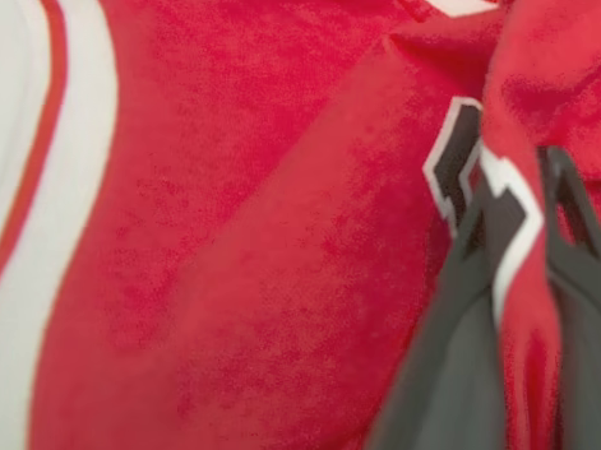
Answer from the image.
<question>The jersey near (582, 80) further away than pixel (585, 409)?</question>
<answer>yes</answer>
